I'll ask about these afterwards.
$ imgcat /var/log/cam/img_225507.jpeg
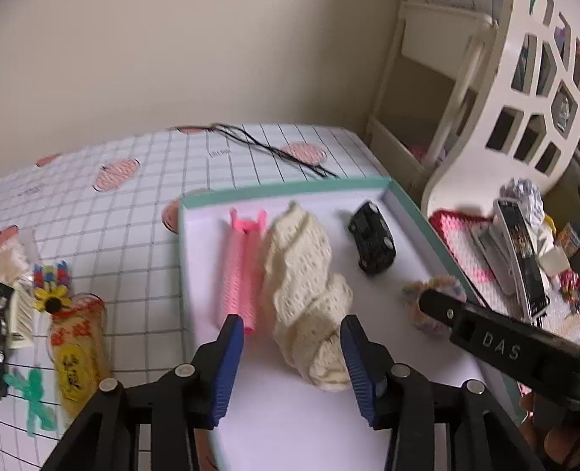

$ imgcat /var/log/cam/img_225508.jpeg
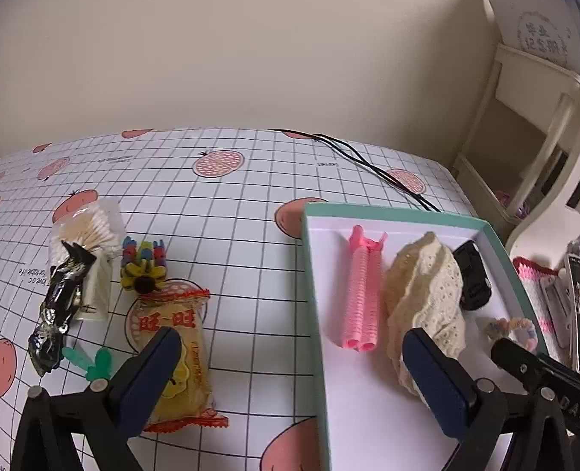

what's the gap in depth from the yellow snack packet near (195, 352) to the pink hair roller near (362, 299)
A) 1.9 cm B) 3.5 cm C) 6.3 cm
B)
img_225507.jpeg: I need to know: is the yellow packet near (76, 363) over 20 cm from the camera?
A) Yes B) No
B)
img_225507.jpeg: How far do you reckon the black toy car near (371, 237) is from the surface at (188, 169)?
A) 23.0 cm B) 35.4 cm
A)
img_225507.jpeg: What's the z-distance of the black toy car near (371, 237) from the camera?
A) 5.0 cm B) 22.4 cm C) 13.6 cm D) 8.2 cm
B)
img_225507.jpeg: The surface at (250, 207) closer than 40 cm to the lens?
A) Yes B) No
A)
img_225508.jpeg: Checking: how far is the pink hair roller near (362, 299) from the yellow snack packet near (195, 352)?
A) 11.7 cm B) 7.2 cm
A)
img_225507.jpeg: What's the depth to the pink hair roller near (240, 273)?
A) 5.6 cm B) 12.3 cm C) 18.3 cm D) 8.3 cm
C)
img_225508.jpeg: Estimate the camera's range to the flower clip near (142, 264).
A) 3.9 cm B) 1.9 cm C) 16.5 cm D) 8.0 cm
C)
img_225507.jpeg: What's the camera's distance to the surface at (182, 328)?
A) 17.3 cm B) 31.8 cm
A)
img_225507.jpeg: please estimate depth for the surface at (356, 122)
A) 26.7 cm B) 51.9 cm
B)
